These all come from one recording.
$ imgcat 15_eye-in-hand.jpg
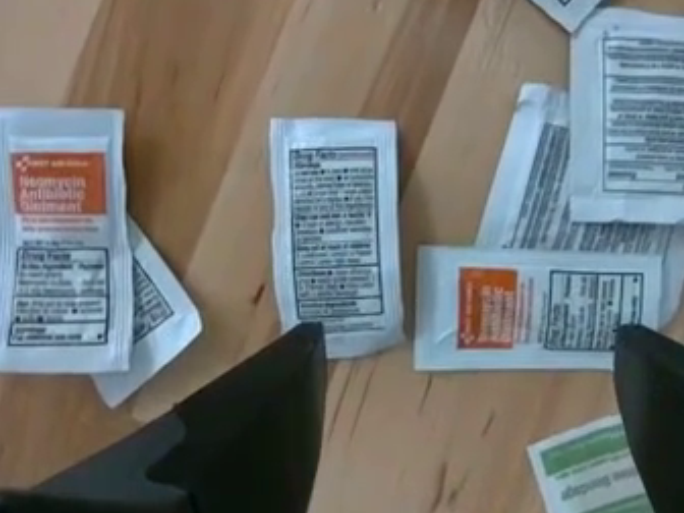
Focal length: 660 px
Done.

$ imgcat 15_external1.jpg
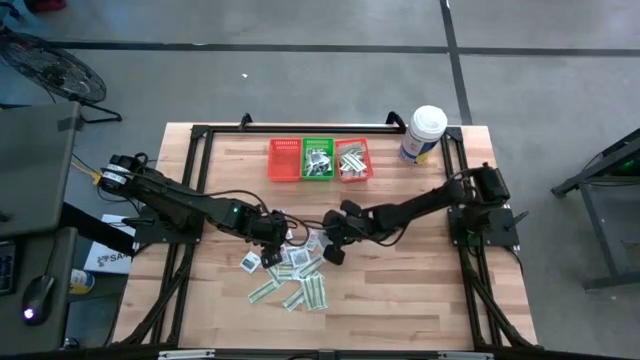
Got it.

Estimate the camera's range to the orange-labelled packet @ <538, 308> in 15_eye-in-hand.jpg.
0.167 m
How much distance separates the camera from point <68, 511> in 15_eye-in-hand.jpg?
0.042 m
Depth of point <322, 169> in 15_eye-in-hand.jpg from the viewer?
0.169 m
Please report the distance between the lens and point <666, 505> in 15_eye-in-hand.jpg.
0.084 m
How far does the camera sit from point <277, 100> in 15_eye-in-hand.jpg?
0.170 m
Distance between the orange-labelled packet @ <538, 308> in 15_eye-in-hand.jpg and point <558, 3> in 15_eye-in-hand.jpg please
0.079 m
